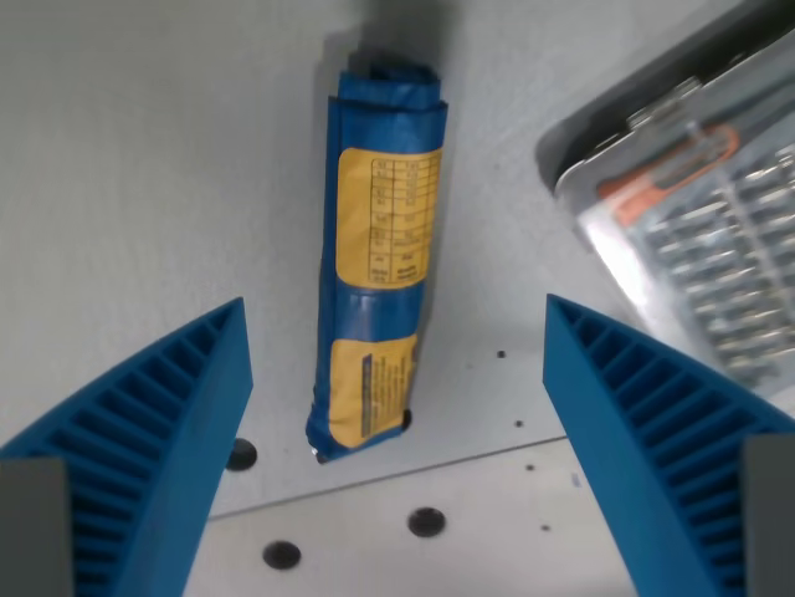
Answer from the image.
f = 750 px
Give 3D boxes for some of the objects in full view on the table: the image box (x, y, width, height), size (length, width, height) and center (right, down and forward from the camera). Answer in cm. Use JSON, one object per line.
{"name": "blue rolled pouch", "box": [307, 66, 140, 394], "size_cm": [14.6, 3.7, 3.2], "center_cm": [-0.9, -1.0, 27.5]}

